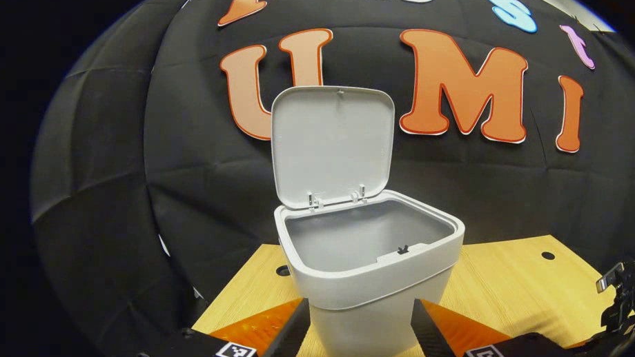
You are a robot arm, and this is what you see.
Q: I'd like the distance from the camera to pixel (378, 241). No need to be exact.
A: 17 inches
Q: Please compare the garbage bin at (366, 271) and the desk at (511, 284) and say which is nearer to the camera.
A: The garbage bin
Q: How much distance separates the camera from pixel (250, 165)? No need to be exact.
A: 25 inches
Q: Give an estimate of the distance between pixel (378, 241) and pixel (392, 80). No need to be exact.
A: 16 inches
